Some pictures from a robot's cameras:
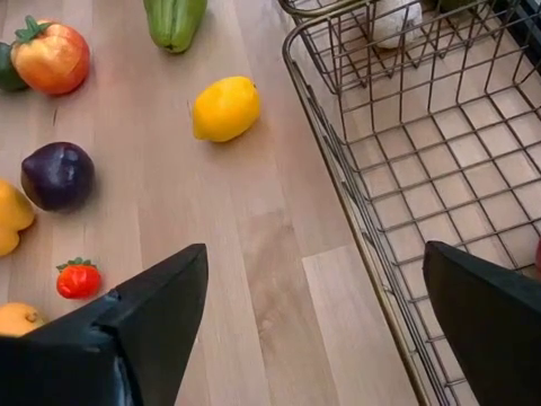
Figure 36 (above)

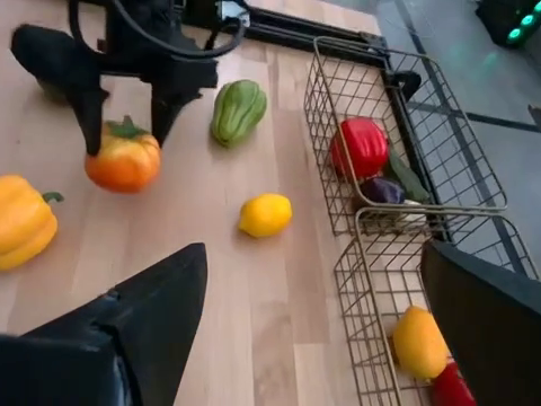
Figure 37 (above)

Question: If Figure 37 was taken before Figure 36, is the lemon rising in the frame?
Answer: Yes

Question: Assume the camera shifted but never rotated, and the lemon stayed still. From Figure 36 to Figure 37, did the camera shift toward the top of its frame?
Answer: Yes

